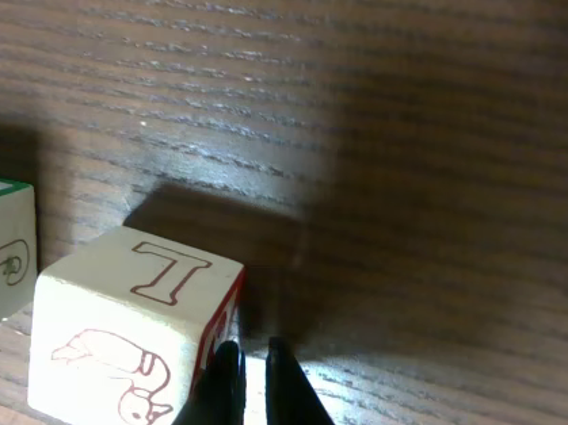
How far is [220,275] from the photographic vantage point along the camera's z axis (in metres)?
0.088

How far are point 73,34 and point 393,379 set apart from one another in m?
0.100

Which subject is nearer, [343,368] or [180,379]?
[180,379]

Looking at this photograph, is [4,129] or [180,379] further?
[4,129]

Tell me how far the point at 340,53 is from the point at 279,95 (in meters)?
0.013

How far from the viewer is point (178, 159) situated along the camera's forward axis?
0.299ft

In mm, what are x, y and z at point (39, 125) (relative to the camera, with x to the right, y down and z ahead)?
(-55, -20, 94)

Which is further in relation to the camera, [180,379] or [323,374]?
[323,374]

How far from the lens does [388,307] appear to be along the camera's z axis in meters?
0.093

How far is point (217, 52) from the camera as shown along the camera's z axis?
0.085 metres

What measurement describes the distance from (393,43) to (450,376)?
68 mm

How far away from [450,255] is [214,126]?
0.053 meters

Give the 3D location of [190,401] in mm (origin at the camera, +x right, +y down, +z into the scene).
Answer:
(-15, 30, 69)

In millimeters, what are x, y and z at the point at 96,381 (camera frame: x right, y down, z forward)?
(-34, 30, 76)

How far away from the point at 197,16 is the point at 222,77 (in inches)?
0.48

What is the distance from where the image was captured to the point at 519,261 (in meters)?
0.086

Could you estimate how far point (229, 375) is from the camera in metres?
0.079

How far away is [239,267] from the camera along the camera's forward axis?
0.305ft

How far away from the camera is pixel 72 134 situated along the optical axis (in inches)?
3.68

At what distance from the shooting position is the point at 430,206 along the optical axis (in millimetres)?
86
